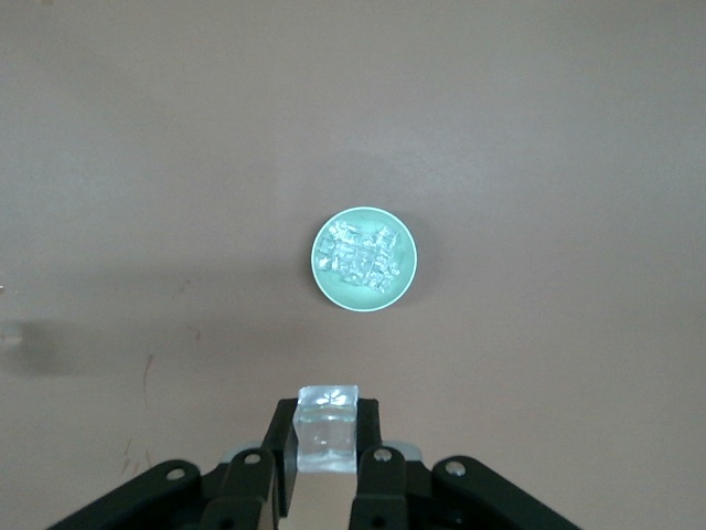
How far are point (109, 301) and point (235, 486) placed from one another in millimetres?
592

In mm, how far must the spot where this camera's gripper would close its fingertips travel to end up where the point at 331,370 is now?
467

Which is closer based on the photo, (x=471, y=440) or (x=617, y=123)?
(x=617, y=123)

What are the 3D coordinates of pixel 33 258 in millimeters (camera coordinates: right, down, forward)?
(-450, -11, 591)

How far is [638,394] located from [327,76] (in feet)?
2.115

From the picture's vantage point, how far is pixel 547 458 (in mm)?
647

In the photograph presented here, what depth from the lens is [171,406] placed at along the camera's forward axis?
0.625m

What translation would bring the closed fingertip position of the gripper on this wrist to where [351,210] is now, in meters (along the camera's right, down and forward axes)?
(0.006, -0.131, 0.380)

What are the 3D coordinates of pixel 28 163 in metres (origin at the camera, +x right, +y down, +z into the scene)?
(-0.445, -0.140, 0.574)

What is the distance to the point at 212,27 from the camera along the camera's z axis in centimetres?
55.5

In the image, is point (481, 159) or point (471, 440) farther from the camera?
point (471, 440)

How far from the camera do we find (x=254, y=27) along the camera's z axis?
0.556 metres

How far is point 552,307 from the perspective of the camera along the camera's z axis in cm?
61.3

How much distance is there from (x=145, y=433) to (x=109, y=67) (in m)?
0.516

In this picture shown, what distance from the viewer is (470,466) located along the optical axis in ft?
0.353

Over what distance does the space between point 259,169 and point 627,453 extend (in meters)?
0.691

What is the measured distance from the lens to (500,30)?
56.1 centimetres

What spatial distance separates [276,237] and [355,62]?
0.846ft

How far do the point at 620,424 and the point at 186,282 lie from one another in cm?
67.6

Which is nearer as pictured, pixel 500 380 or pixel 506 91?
pixel 506 91

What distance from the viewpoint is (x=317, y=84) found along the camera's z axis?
1.860 feet

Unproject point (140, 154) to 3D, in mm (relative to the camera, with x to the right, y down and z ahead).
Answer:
(-292, -153, 575)

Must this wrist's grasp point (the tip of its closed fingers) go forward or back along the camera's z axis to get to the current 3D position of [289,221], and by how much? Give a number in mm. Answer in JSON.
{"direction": "forward", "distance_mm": 427}

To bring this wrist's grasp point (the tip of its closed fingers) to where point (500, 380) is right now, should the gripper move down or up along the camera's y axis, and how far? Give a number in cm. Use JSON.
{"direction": "down", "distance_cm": 10.8}

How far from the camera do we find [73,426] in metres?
0.626
